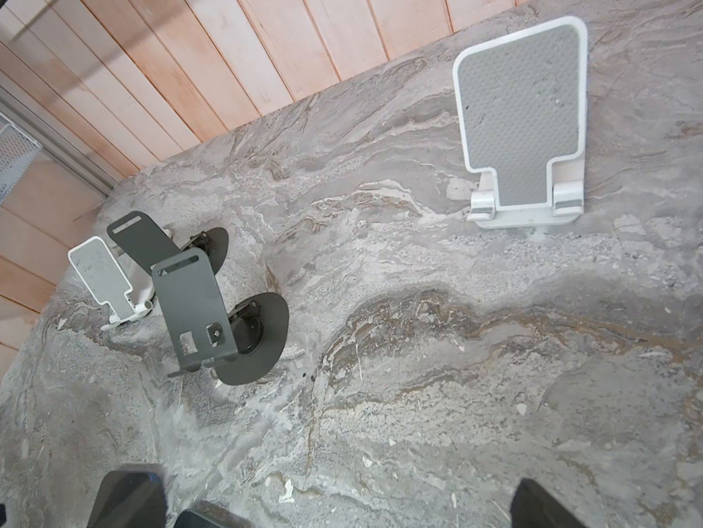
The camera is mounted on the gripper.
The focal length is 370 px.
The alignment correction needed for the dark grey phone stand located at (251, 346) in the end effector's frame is 7.1 cm left and 9.7 cm down.
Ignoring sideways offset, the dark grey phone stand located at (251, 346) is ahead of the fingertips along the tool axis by 20.6 cm.
